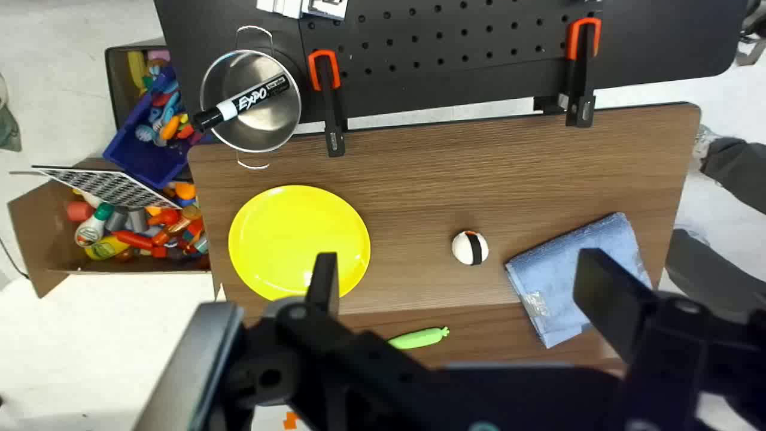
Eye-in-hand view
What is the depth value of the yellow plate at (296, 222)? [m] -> 0.58 metres
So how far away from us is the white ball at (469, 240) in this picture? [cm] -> 58 centimetres
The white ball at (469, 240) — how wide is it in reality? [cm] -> 5 centimetres
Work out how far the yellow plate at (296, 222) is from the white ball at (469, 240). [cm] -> 23 centimetres
